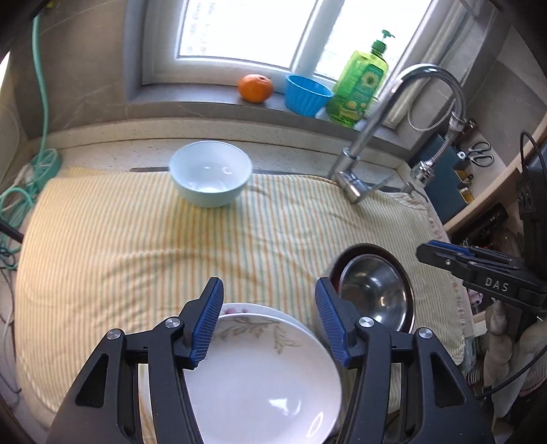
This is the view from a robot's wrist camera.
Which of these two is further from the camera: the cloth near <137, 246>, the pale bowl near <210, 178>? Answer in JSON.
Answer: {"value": "pale bowl"}
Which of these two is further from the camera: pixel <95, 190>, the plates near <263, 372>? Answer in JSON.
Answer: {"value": "pixel <95, 190>"}
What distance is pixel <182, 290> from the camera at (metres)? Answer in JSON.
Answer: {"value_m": 0.223}
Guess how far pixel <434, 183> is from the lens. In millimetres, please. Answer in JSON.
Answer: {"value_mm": 494}
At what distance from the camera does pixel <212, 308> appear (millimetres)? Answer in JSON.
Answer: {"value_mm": 95}
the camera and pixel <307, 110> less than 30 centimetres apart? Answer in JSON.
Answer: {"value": false}
